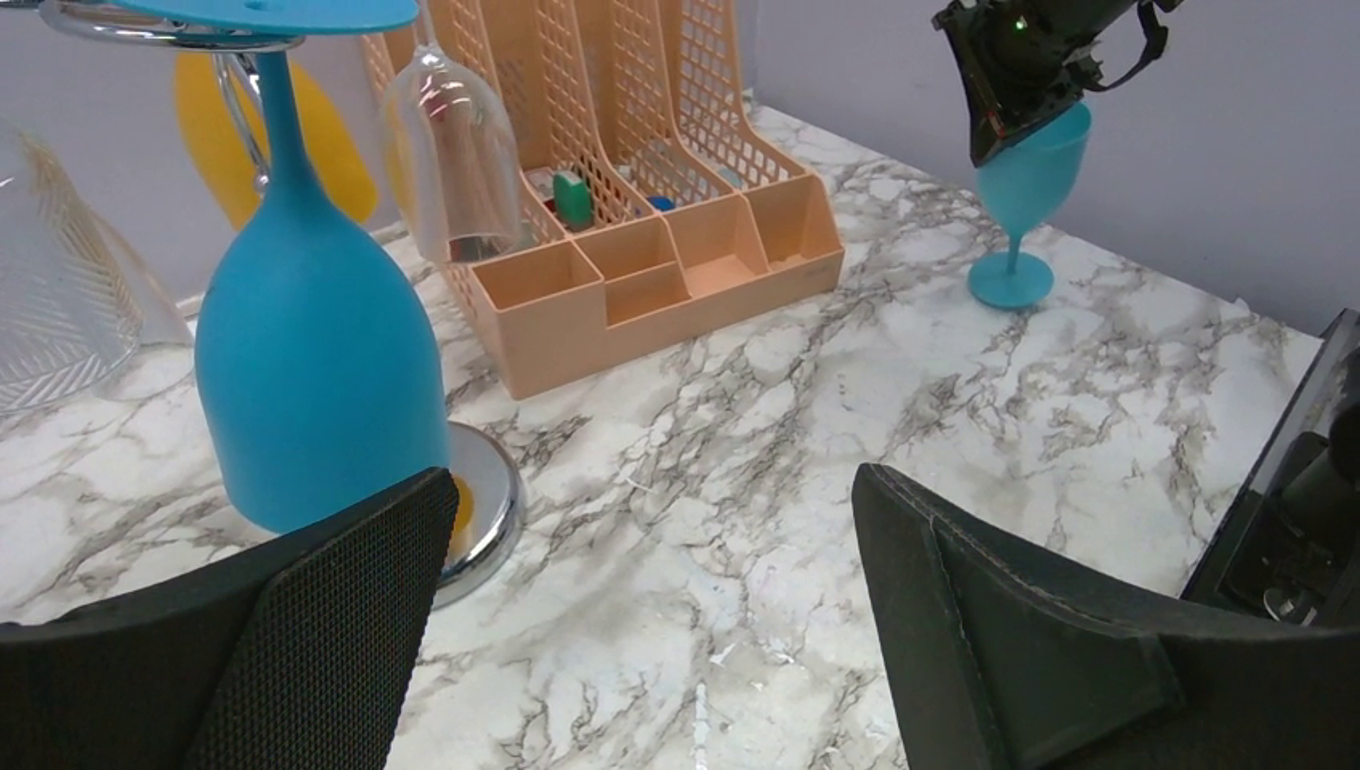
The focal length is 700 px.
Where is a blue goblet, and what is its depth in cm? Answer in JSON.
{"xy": [1027, 177], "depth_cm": 54.8}
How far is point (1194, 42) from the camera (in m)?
0.64
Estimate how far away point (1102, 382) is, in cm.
58.1
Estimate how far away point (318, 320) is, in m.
0.21
